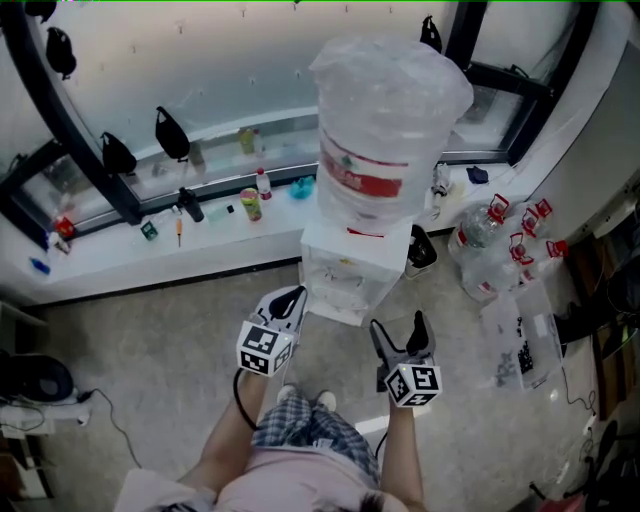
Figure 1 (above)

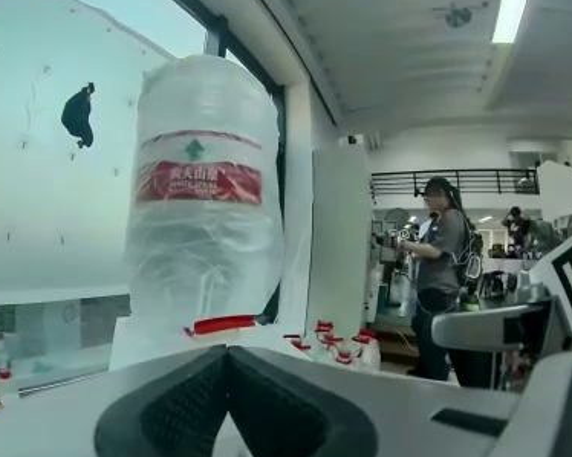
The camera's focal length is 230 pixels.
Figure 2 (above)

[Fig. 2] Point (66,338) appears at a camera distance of 56 cm.
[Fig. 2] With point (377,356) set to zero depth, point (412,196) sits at 506 cm.
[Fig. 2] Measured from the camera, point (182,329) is 29 cm away.
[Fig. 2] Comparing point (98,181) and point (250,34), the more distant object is point (250,34).
